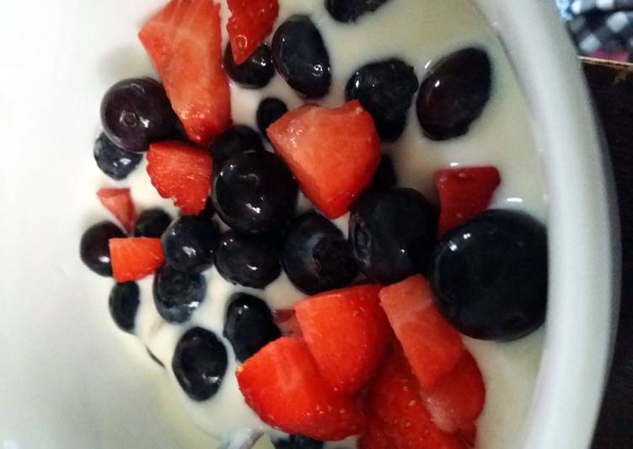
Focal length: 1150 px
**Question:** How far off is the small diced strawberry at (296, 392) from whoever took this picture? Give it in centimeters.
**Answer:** 17.5 centimeters

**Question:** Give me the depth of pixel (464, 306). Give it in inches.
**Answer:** 5.8 inches

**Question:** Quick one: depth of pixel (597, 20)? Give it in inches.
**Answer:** 6.9 inches

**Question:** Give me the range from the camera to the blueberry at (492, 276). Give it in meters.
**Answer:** 0.146 meters

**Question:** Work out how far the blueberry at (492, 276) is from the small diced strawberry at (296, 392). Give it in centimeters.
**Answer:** 4.3 centimeters

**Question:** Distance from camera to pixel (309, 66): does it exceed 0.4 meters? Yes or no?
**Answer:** no

